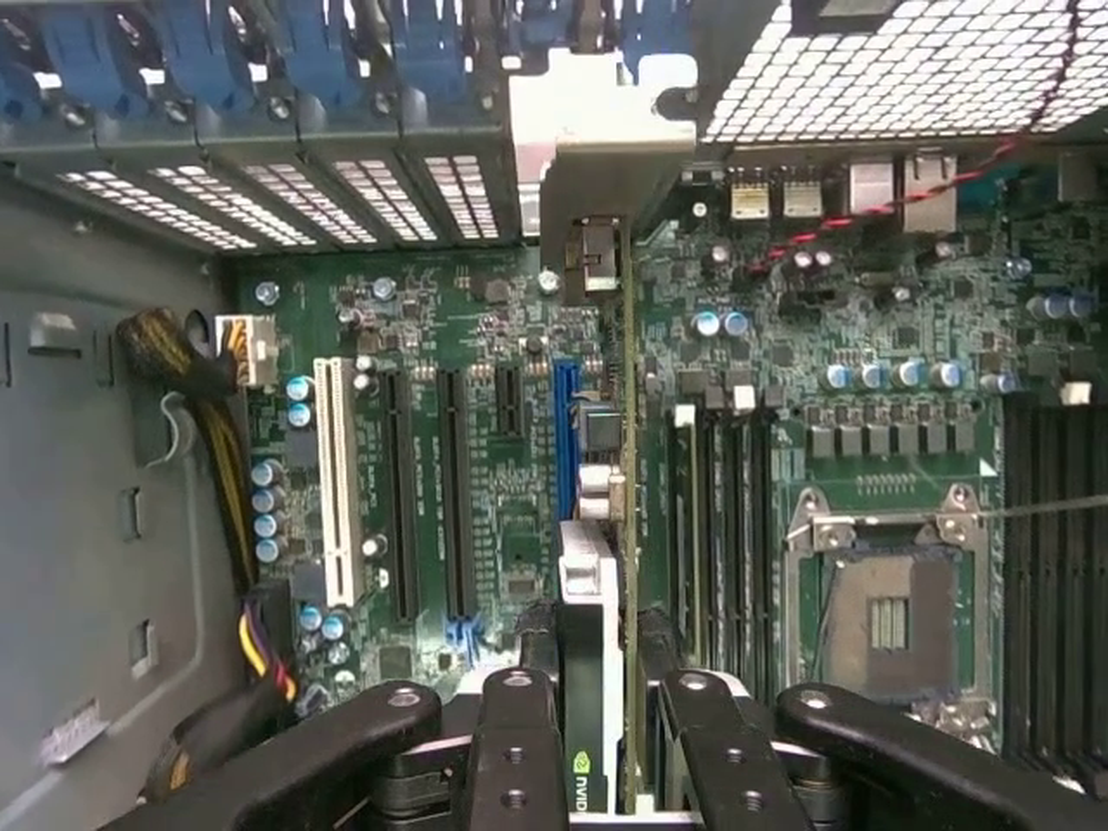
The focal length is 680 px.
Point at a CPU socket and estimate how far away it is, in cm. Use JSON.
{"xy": [887, 606], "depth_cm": 24.9}
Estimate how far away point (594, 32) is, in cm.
12.9
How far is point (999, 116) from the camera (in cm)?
19.0
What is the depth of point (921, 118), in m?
0.19
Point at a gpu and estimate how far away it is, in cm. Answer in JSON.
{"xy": [589, 589], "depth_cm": 13.6}
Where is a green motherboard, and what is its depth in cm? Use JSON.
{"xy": [431, 314], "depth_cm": 24.3}
